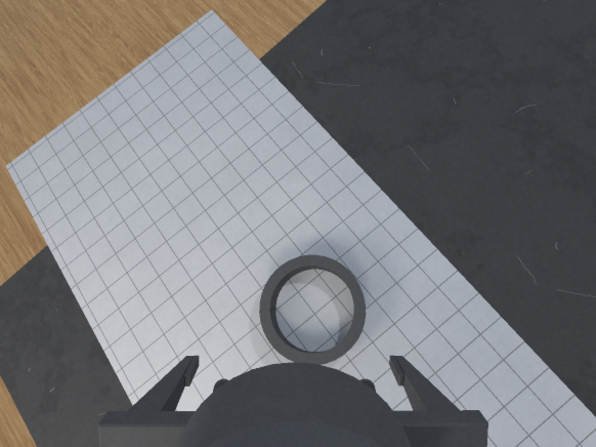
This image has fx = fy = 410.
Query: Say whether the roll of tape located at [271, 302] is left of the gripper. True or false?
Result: True
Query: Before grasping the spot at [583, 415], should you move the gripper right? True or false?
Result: True
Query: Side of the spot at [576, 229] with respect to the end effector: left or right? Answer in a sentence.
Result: To center on the spot at [576, 229], the arm must translate right.
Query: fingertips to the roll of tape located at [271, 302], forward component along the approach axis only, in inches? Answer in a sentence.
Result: The approach-axis offset between the TCP and the roll of tape located at [271, 302] is 8.9 in.
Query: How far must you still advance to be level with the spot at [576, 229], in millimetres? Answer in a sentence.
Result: Along the gripper's pointing direction, the spot at [576, 229] lies ahead of the fingertips by 224 mm.
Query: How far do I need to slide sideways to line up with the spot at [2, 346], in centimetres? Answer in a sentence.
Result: Centering the tool tip on the spot at [2, 346] calls for a sideways translation of 30.8 cm to the left.
